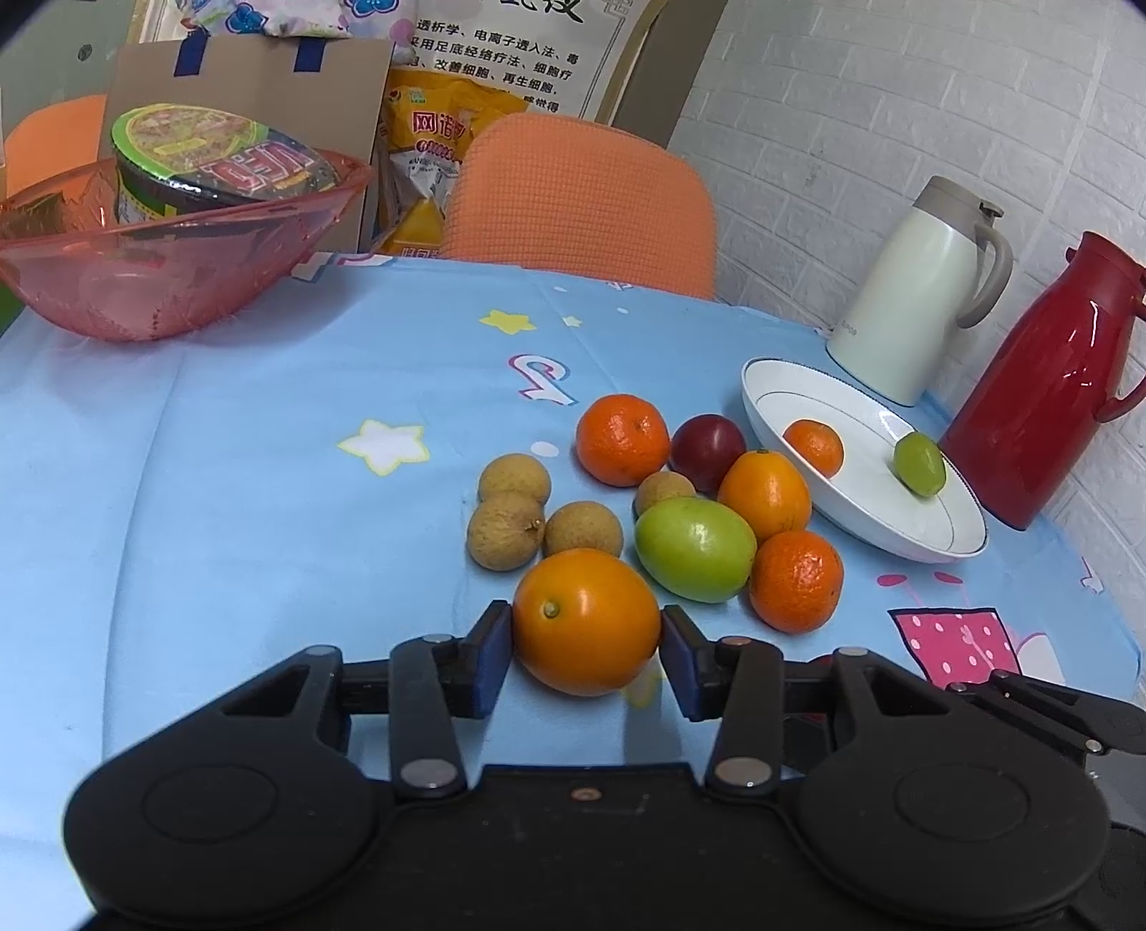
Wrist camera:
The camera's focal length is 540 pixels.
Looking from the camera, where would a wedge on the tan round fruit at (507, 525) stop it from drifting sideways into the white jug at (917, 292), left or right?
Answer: Right
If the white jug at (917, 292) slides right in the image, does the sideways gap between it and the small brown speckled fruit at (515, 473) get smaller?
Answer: No
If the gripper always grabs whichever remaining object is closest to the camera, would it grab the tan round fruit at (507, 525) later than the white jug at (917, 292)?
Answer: No
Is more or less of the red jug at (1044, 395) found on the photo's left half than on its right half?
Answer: Less
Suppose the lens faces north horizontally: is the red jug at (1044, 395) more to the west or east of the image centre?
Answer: East
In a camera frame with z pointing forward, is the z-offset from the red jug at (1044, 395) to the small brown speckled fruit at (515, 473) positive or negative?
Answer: Negative
